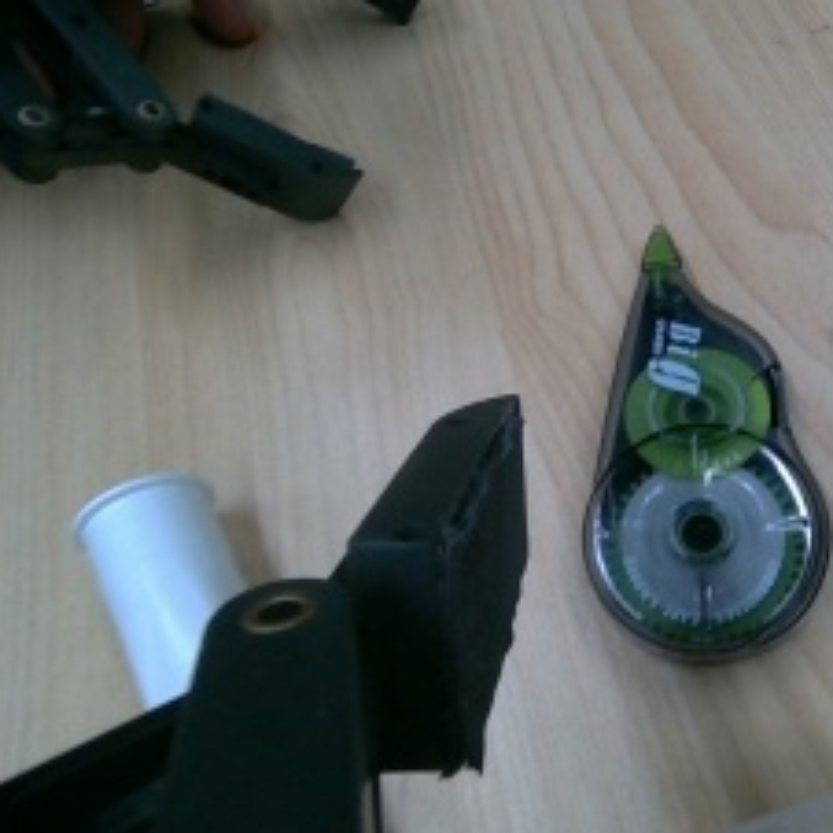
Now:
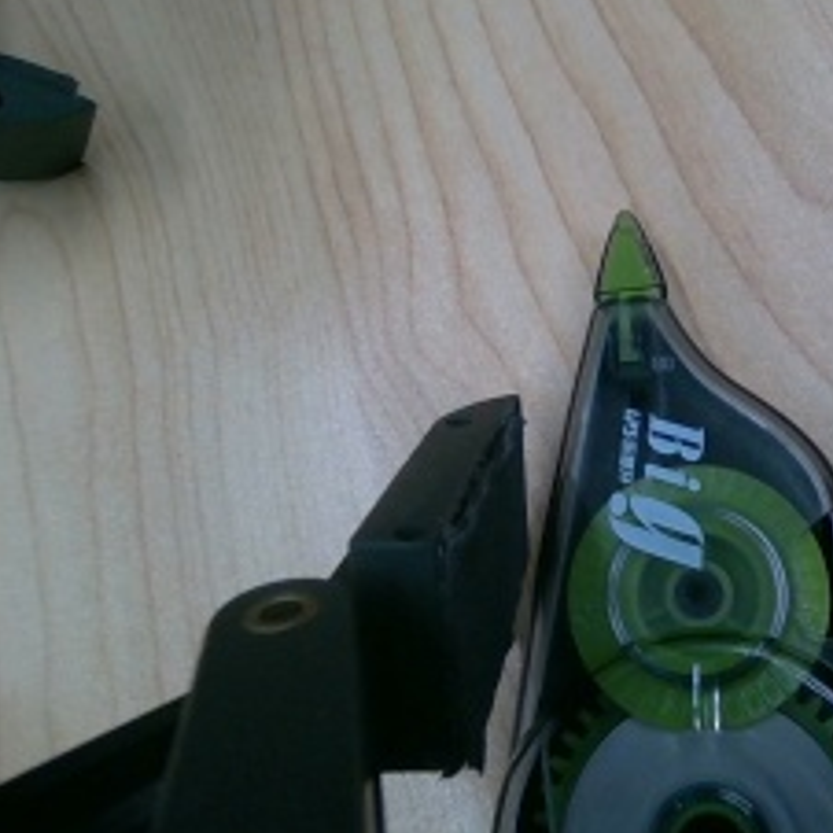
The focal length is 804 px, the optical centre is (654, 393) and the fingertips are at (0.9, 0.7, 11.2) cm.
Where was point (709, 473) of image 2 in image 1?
[703, 350]
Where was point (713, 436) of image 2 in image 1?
[705, 332]
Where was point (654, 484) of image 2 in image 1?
[672, 355]
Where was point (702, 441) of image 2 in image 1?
[699, 334]
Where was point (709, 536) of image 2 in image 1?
[704, 379]
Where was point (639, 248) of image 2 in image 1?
[666, 241]
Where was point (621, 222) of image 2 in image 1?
[656, 231]
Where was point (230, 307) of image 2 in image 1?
[428, 289]
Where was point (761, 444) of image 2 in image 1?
[733, 338]
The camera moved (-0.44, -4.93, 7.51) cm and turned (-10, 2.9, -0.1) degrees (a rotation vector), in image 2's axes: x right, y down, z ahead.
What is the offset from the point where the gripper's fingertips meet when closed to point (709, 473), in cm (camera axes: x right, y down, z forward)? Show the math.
Match in image 1: (703, 350)
Lens distortion: small
Without the rotation = (703, 350) rotated by (10, -2.9, 0.1) degrees = (663, 207)
Shift in y = 207 − 473 = -266 px
Pixels from centre = 207 − 393 = -186 px
Depth = (focal length × move down − pixels from centre × move ahead) / shift = (804 × (-4.93) − (-186) × 7.51) / (-266) = (-3963.72 − (-1396.86)) / (-266) = -2566.86 / (-266) = 9.6 cm
Right of the camera = (x − centre x) × depth / focal length = (709 − 654) × 9.6 / 804 = 0.7 cm
Down from the camera = (y − centre y) × depth / focal length = (473 − 393) × 9.6 / 804 = 1.0 cm
Offset = (right, down, depth) − fingertips = (0.7, 1.0, 9.6) − (0.9, 0.7, 11.2) = (-0.2, 0.3, -1.6) cm
Between the fingers? yes
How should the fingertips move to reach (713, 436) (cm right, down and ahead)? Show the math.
Match in image 1: (705, 332)
Lens distortion: small
Without the rotation = (705, 332) rotated by (10, -2.9, 0.1) degrees = (665, 188)
Shift in y = 188 − 436 = -248 px
Pixels from centre = 188 − 393 = -205 px
Depth = (focal length × move down − pixels from centre × move ahead) / shift = (804 × (-4.93) − (-205) × 7.51) / (-248) = (-3963.72 − (-1539.55)) / (-248) = -2424.17 / (-248) = 9.8 cm
Right of the camera = (x − centre x) × depth / focal length = (713 − 654) × 9.8 / 804 = 0.7 cm
Down from the camera = (y − centre y) × depth / focal length = (436 − 393) × 9.8 / 804 = 0.5 cm
Offset = (right, down, depth) − fingertips = (0.7, 0.5, 9.8) − (0.9, 0.7, 11.2) = (-0.2, -0.2, -1.4) cm
Between the fingers? yes
